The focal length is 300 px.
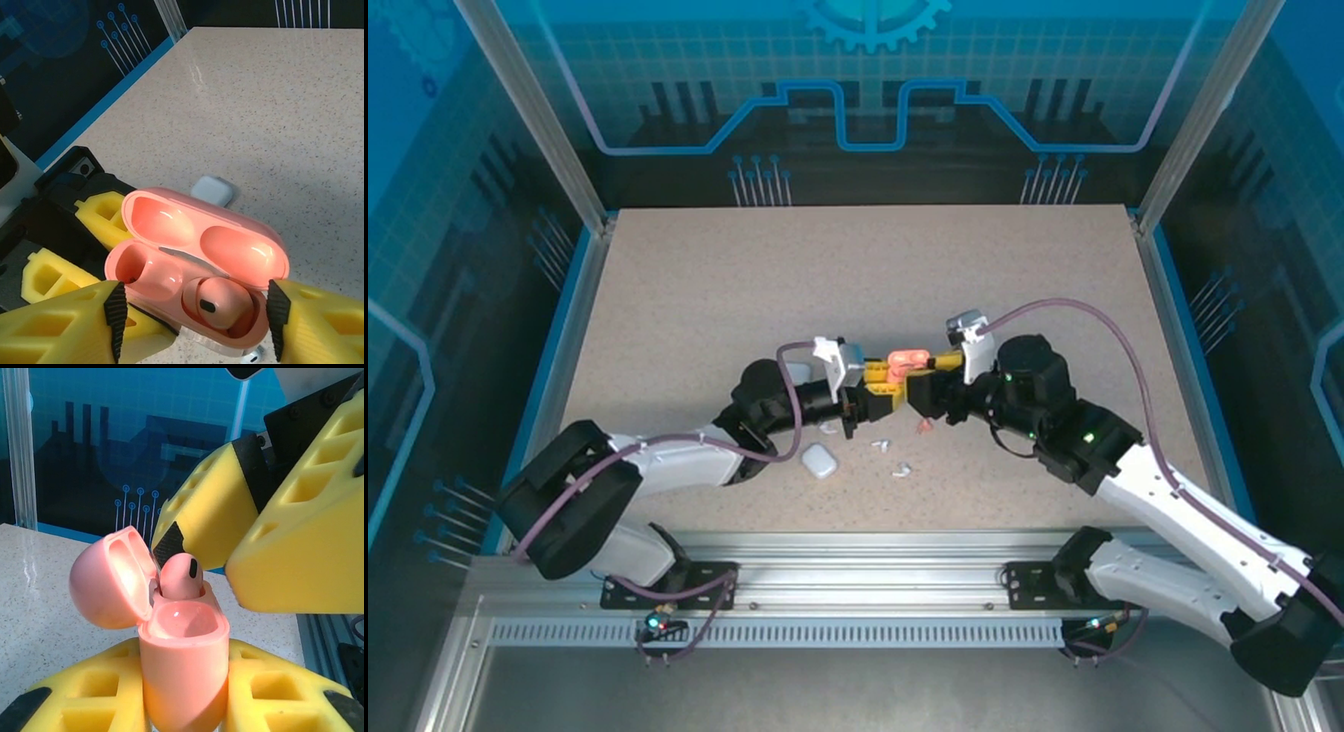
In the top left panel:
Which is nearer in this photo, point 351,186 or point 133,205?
point 133,205

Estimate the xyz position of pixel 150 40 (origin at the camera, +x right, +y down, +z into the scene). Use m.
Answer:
(-0.087, -0.393, 0.829)

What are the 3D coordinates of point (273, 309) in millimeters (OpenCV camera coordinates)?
(27, 38, 86)

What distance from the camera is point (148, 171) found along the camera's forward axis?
20.66 inches

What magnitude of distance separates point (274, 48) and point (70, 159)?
0.56 meters

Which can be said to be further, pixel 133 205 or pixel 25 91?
pixel 25 91

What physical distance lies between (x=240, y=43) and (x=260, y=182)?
1.317 ft

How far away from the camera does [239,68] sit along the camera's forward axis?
60.7 cm

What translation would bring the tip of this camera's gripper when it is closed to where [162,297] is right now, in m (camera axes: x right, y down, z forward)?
(-0.011, 0.003, 0.007)

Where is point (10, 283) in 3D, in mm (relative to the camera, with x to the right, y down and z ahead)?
(-67, 40, 117)

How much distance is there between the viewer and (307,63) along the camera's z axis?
0.53 m

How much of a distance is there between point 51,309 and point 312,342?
0.194ft

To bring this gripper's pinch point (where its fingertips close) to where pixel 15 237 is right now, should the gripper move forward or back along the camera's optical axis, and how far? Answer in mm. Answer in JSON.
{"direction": "forward", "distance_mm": 45}

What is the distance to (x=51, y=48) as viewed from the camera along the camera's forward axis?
66.7cm

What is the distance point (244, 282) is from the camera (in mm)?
95

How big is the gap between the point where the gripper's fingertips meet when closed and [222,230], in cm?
2.2

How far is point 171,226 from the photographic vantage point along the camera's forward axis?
105 mm

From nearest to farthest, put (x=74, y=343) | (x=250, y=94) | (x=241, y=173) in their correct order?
1. (x=74, y=343)
2. (x=241, y=173)
3. (x=250, y=94)

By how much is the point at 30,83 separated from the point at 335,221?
66.2 centimetres

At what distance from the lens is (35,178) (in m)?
0.16

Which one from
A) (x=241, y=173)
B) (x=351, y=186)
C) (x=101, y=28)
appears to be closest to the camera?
(x=351, y=186)

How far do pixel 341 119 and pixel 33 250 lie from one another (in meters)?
0.44

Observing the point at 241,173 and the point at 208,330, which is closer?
the point at 208,330

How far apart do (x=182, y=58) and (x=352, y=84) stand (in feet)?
1.35

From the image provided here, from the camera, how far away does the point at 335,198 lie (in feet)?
1.17

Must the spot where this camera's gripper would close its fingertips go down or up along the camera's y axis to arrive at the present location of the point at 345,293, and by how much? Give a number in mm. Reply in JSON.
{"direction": "down", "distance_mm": 78}

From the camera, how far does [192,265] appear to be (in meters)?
0.10
